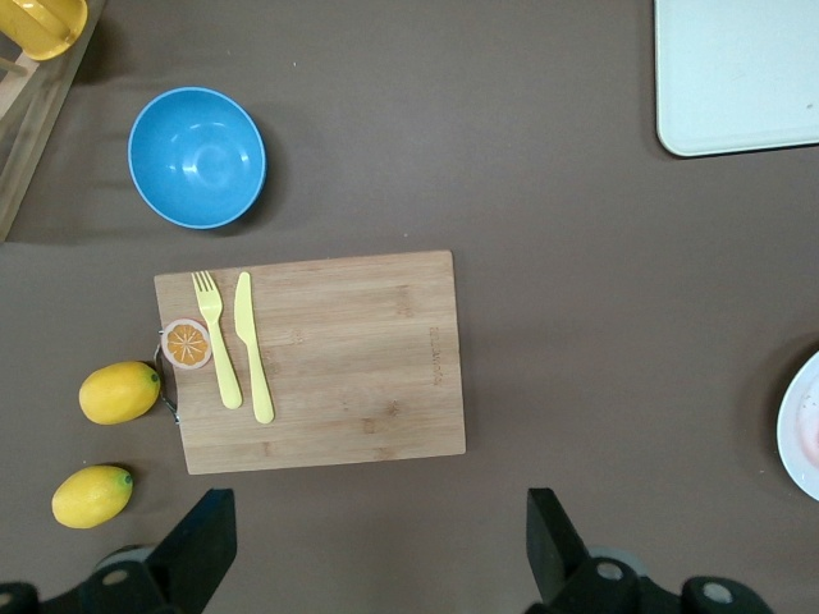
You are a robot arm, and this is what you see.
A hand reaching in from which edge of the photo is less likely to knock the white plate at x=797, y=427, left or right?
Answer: left
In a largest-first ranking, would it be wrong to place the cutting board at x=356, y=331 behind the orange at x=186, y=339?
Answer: yes
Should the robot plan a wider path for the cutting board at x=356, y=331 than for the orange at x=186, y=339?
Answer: yes
